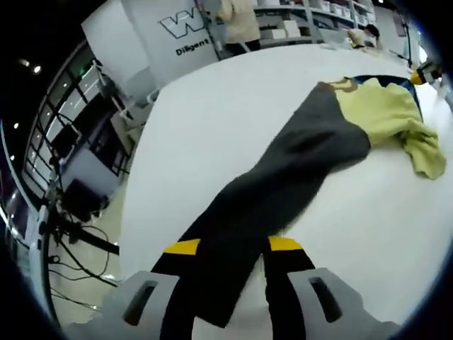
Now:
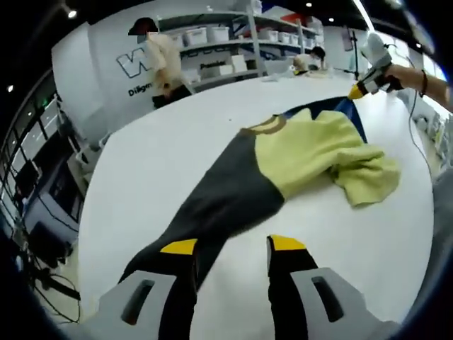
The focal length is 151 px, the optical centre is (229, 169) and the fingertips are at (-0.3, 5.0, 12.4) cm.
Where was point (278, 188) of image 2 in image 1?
[367, 134]
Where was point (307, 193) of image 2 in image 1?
[385, 148]
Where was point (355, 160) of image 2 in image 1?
[420, 132]
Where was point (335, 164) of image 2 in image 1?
[405, 130]
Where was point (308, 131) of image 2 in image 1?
[381, 96]
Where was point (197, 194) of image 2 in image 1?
[291, 128]
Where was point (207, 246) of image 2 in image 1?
[301, 182]
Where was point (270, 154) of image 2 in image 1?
[351, 108]
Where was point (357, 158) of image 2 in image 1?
[421, 130]
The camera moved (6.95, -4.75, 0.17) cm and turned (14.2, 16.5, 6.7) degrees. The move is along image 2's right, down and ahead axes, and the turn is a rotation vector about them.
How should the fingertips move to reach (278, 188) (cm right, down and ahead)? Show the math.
Same point in image 1: (367, 134)
Lens distortion: too large to triangulate
Depth ≈ 18.8 cm
Right of the camera ≈ 6.3 cm
Down from the camera ≈ 2.5 cm
From the fingertips = (right, down, depth) − fingertips = (6.3, 2.5, 18.8) − (-0.3, 5.0, 12.4) = (6.6, -2.5, 6.4) cm
Would the fingertips close on that exact spot? no
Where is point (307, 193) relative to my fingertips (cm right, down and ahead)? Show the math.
Same point in image 1: (385, 148)
Lens distortion: too large to triangulate
Depth ≈ 18.8 cm
Right of the camera ≈ 10.8 cm
Down from the camera ≈ 3.2 cm
From the fingertips = (right, down, depth) − fingertips = (10.8, 3.2, 18.8) − (-0.3, 5.0, 12.4) = (11.1, -1.8, 6.4) cm
Would the fingertips close on that exact spot? no
